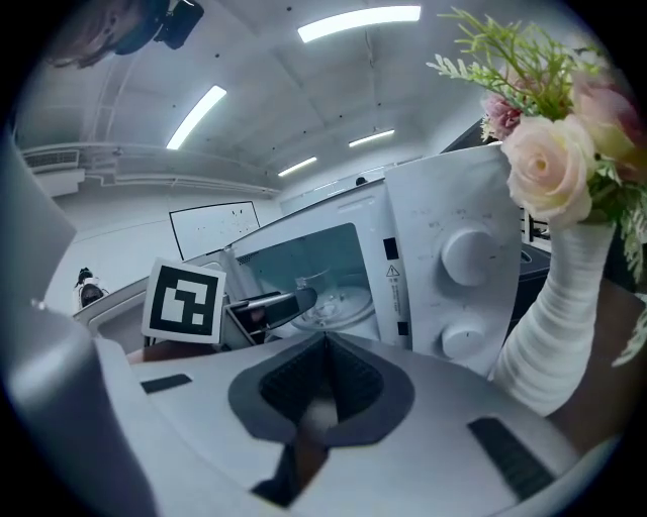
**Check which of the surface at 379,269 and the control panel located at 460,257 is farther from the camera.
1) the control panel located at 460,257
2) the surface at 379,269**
2

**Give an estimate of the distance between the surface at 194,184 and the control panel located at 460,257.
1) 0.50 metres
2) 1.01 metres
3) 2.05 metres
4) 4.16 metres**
4

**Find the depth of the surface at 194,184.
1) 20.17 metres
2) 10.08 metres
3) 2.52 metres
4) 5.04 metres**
3

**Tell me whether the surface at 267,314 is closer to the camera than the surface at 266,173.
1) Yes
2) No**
1

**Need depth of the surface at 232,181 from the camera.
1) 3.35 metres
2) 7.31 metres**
1

